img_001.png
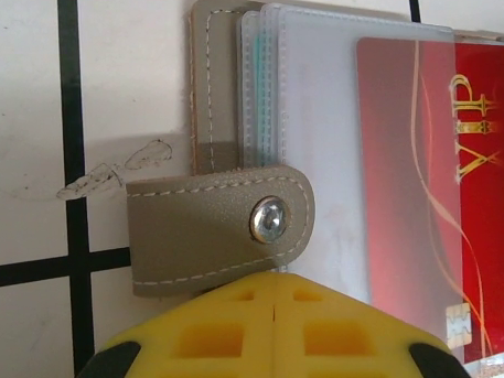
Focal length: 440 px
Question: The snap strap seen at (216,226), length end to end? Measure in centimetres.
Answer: 3.8 centimetres

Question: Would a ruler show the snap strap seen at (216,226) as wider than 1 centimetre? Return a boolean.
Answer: true

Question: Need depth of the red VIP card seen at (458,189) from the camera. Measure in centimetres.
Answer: 11.6 centimetres

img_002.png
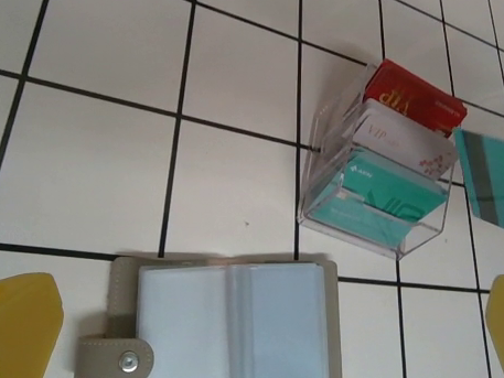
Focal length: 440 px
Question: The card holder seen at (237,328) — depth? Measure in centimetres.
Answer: 27.2 centimetres

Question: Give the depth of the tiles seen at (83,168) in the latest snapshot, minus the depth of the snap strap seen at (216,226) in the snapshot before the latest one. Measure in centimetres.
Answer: 18.2 centimetres

